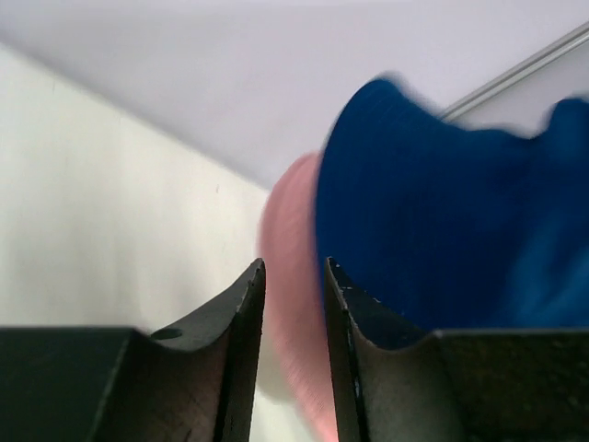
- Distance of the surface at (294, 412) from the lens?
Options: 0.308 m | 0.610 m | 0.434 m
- 0.610 m
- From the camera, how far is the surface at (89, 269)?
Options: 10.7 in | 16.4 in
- 16.4 in
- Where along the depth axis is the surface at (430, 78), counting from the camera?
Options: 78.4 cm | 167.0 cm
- 78.4 cm
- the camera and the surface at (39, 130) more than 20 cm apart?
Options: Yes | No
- Yes
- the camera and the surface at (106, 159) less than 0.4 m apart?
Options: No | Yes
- No
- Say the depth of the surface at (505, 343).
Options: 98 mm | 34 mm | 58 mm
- 34 mm
